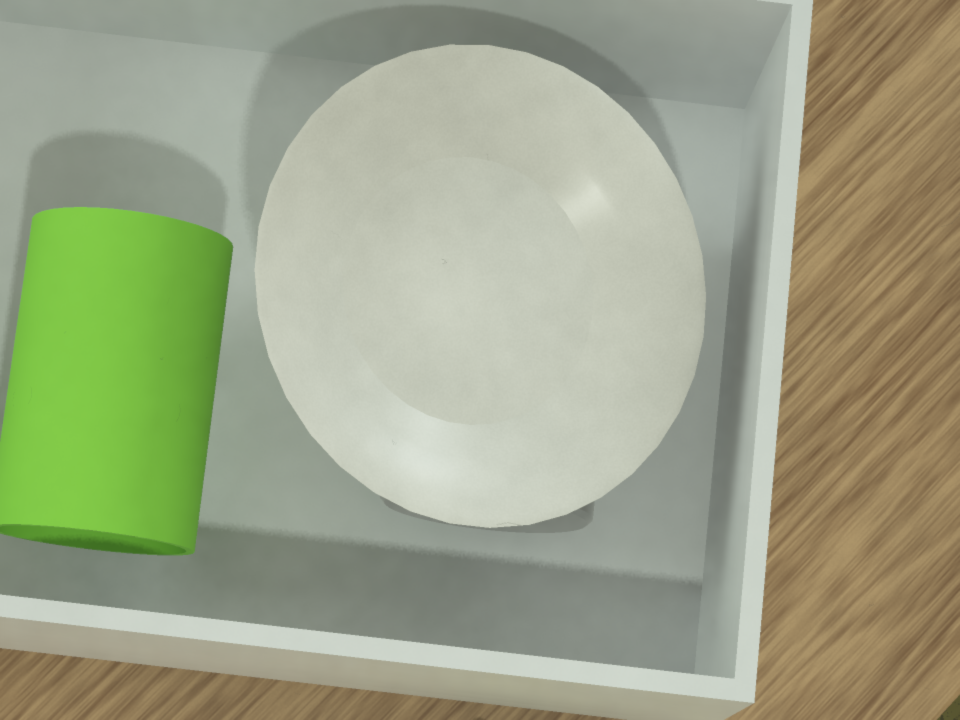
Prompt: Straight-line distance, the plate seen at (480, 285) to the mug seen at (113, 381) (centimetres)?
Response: 13.4

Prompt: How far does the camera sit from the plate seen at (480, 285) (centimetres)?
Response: 85.9

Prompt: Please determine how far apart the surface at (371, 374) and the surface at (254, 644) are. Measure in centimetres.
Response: 10.2

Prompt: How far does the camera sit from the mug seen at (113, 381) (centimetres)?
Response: 83.8

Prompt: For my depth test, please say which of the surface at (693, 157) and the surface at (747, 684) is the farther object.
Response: surface at (693, 157)

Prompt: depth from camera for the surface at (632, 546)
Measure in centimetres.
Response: 94.3

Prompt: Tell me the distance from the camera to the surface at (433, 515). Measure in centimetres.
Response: 82.4

